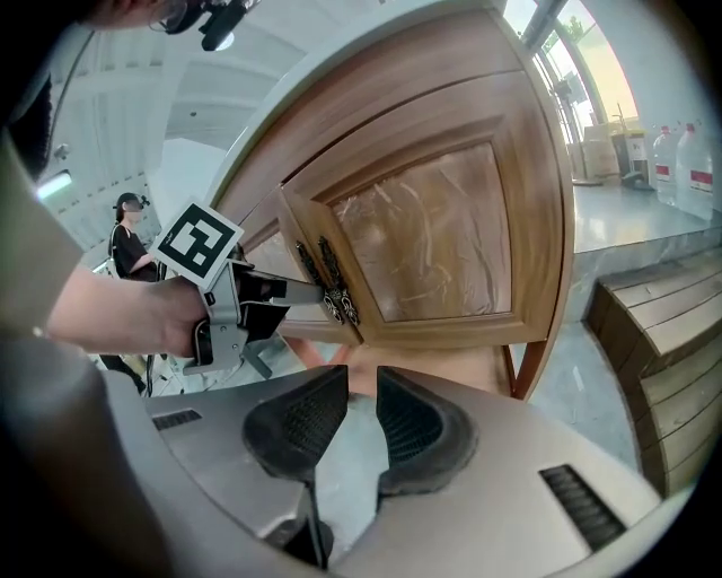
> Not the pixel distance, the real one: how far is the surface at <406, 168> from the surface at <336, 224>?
About 4.0 inches
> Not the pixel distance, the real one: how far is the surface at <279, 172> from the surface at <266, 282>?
About 5.7 inches
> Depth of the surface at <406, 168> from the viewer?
About 5.5 inches
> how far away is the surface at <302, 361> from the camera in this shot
About 19.5 inches
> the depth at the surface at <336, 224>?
About 7.9 inches
